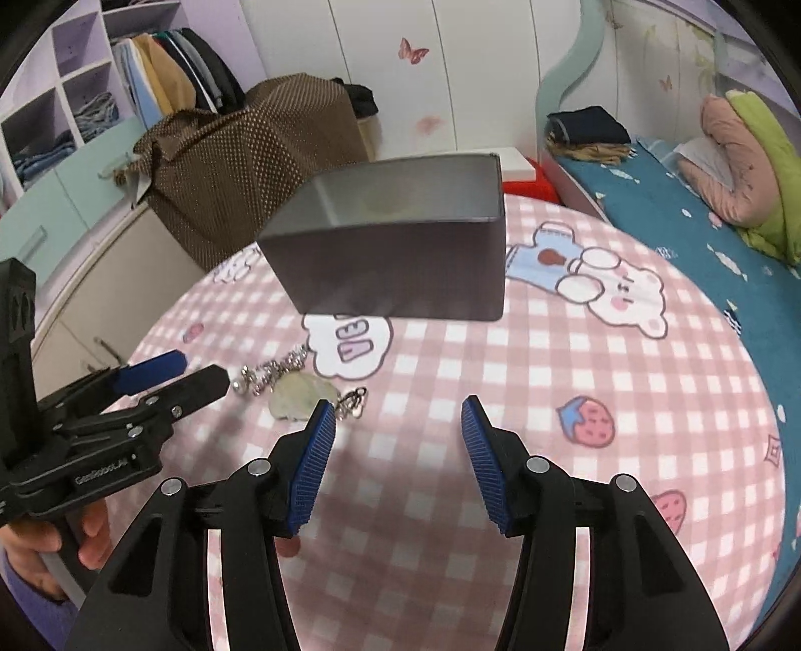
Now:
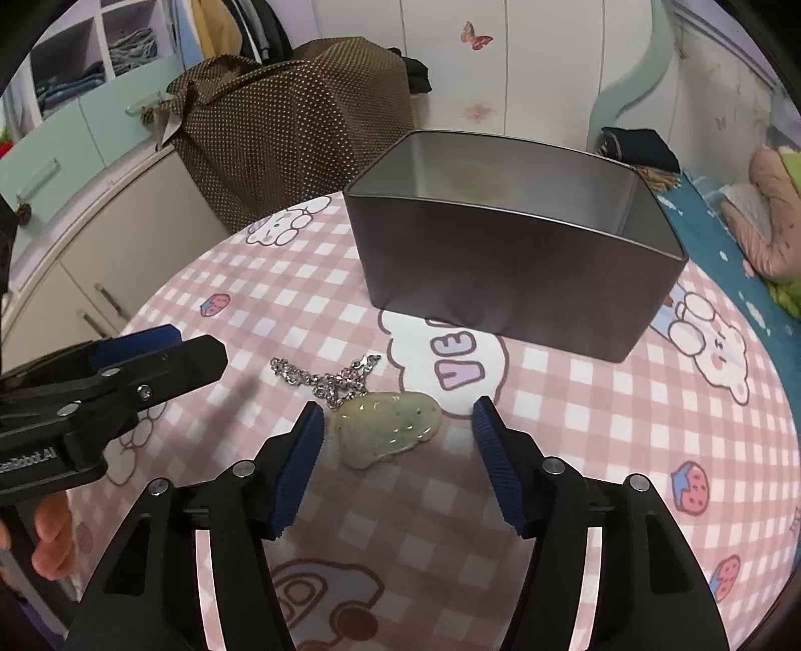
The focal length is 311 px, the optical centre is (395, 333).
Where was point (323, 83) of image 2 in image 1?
[269, 128]
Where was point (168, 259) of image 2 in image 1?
[157, 308]
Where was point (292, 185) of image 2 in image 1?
[258, 225]
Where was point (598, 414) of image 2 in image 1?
[470, 364]
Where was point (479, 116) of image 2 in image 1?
[429, 127]
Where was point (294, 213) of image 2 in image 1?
[247, 252]
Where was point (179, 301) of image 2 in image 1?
[167, 335]
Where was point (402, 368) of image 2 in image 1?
[315, 353]
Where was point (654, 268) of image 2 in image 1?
[470, 234]
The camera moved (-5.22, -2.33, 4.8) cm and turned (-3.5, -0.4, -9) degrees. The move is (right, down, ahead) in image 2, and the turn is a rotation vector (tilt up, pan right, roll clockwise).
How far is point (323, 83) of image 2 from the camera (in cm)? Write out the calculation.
Same point in image 1: (269, 128)
Lens distortion: too large to triangulate
Estimated depth: about 44.0 cm
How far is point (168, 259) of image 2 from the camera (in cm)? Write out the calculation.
Same point in image 1: (157, 308)
Lens distortion: too large to triangulate
Estimated depth: about 63.3 cm
